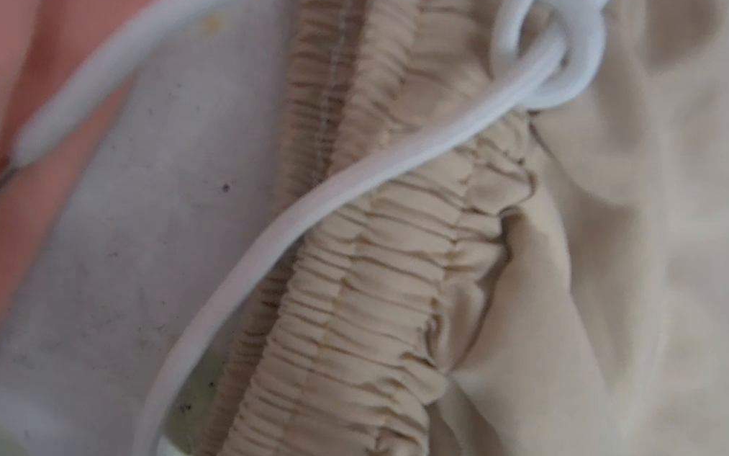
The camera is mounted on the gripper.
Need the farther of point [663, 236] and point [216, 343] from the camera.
point [663, 236]
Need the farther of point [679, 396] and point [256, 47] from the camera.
point [679, 396]
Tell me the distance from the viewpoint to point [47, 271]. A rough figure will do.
~8 centimetres
